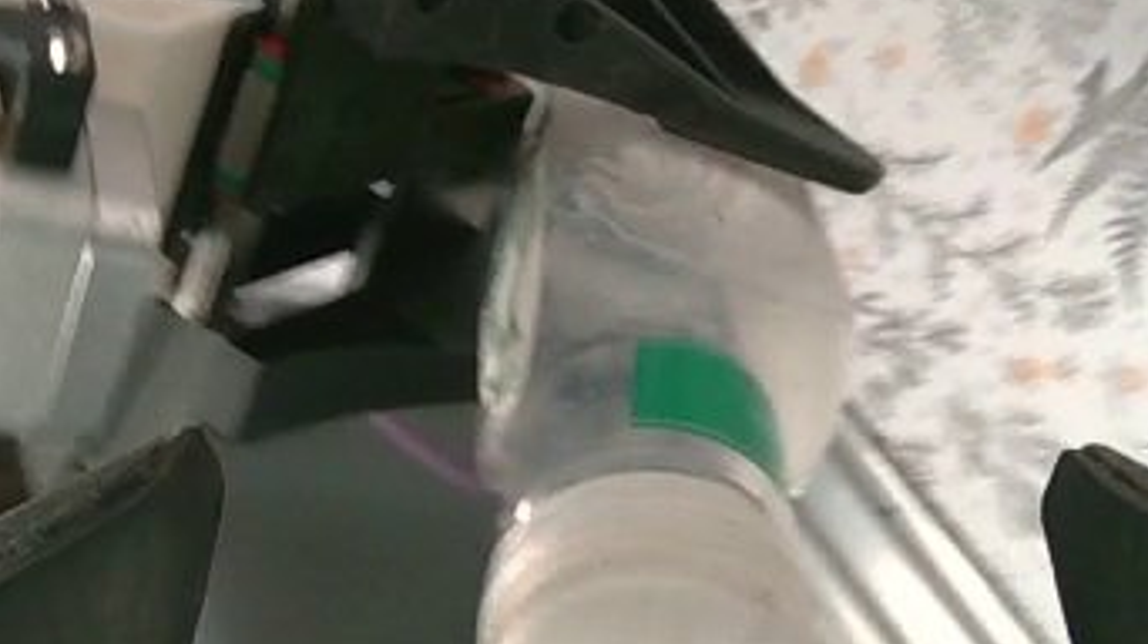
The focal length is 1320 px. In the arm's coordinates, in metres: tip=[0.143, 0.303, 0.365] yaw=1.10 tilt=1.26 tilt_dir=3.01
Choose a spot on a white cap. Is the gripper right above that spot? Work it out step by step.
White cap: at (649, 612)
Spot straight below the gripper: (725, 478)
Gap right in the image ≈ -0.001 m
Gap up in the image ≈ -0.016 m
Image right, in the arm's axes = (cos(yaw), sin(yaw)) = (cos(1.10), sin(1.10)) = (0.454, 0.891)
Image up, in the arm's axes = (-sin(yaw), cos(yaw)) = (-0.891, 0.454)
Move = gap right × image right + gap up × image up = -0.001 × (0.454, 0.891) + (-0.016) × (-0.891, 0.454) = (0.014, -0.008) m
New position = tip + move = (0.143, 0.303) + (0.014, -0.008) = (0.157, 0.295) m
Distance to move = √(0.014² + (-0.008)²) = 0.016 m
Lined up (within 0.02 m)? 0.016 < 0.02, so yes
